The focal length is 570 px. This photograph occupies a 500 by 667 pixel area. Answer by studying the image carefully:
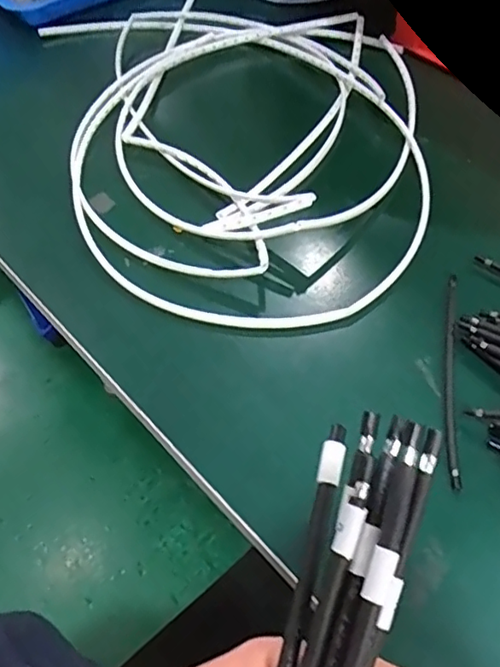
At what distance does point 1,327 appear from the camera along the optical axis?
1.396 metres

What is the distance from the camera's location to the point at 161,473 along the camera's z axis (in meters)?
1.108

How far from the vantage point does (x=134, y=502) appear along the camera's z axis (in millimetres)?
1094

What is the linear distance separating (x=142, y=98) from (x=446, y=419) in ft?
1.421

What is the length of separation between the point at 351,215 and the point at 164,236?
14.9cm

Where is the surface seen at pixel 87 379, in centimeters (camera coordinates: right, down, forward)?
(-34.9, 9.8, 123.7)

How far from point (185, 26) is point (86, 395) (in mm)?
790

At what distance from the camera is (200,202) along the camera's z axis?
470mm

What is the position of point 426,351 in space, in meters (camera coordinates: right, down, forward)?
(0.115, 0.012, 0.374)

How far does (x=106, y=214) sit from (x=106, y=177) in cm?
4.9

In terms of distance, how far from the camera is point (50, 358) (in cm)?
129.9

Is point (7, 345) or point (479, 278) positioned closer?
point (479, 278)

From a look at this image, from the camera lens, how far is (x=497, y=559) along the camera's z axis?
11.56 inches

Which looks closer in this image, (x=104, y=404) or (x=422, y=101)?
(x=422, y=101)

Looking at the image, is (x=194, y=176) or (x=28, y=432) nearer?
(x=194, y=176)

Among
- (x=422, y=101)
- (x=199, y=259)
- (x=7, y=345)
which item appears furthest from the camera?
(x=7, y=345)

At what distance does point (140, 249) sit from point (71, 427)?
856 millimetres

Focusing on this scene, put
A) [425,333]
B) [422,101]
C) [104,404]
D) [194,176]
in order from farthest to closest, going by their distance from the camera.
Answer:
[104,404] → [422,101] → [194,176] → [425,333]

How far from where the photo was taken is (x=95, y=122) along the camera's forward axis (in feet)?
1.809

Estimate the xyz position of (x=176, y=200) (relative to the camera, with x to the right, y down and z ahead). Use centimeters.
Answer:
(-6.1, -11.1, 47.7)

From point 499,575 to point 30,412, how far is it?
1.131m

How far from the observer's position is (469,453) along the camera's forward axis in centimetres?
32.7

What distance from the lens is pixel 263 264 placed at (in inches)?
15.94
